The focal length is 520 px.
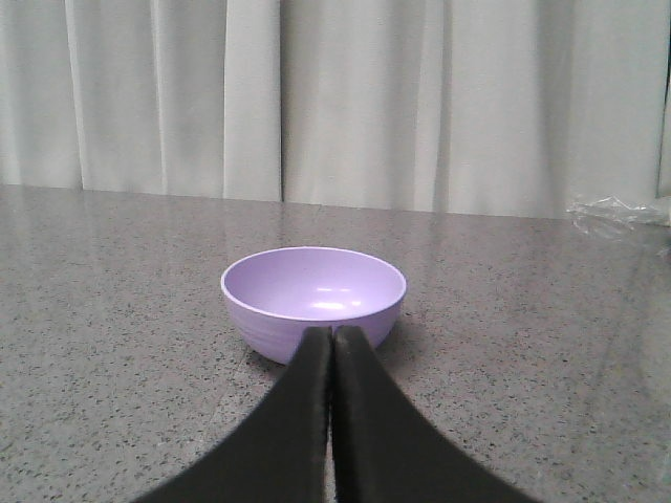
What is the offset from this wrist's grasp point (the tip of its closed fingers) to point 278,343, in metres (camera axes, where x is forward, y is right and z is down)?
(0.204, -0.035, 0.038)

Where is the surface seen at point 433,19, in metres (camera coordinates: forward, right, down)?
(0.741, 0.141, -0.306)

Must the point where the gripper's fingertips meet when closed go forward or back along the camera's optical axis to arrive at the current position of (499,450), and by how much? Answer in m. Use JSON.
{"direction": "forward", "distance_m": 0.174}

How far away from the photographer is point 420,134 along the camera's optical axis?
0.776 metres

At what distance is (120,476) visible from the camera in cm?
26.5

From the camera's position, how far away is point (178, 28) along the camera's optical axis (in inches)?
29.38

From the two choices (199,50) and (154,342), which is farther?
(199,50)

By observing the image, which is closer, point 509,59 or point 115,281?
point 115,281

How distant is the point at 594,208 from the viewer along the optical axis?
0.780 meters

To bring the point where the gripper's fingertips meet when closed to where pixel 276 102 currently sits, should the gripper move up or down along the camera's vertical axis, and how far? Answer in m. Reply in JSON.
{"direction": "up", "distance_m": 0.224}

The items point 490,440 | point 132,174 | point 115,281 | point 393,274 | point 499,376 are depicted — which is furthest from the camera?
point 132,174

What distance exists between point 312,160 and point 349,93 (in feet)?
0.377

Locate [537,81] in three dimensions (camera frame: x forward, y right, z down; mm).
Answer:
(726, 282, -214)

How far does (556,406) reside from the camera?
33.4cm

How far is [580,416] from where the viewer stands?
1.068 feet

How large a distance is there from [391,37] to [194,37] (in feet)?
0.932

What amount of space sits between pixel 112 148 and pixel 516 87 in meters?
0.613

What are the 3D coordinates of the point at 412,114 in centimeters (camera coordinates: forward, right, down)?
(77.1, 11.6, -17.8)

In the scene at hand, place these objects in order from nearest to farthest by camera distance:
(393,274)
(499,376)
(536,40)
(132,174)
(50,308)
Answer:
(499,376), (393,274), (50,308), (536,40), (132,174)

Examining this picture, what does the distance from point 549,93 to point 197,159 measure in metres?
0.530

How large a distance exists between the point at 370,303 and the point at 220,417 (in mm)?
147

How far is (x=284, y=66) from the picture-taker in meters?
0.767

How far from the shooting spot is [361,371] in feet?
0.309

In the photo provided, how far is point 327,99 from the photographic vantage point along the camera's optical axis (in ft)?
2.562

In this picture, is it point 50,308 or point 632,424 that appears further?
point 50,308

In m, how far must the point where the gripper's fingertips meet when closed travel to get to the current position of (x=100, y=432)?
0.235

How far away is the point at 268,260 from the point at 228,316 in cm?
6.1
